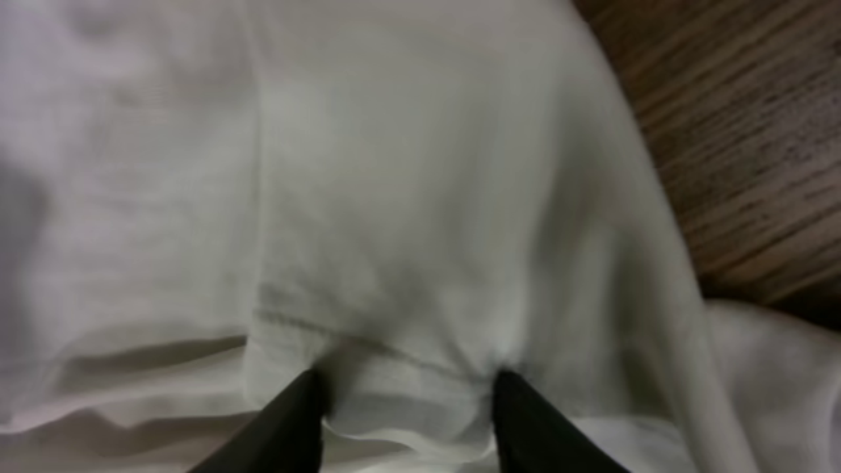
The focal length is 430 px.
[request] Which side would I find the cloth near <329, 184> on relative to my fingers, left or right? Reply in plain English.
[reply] The lateral correction needed for the cloth near <329, 184> is to the left.
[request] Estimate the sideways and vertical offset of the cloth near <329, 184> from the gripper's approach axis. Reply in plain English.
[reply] Aligning the claw with the cloth near <329, 184> in the gripper's own frame takes 0.017 metres to the left and 0.046 metres up.
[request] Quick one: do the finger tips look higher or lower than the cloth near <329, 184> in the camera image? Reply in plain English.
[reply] In the camera image, the finger tips appear lower than the cloth near <329, 184>.
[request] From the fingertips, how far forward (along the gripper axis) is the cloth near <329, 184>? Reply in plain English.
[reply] In the pointing direction, the distance still to close between the jaws and the cloth near <329, 184> is 0.006 metres.
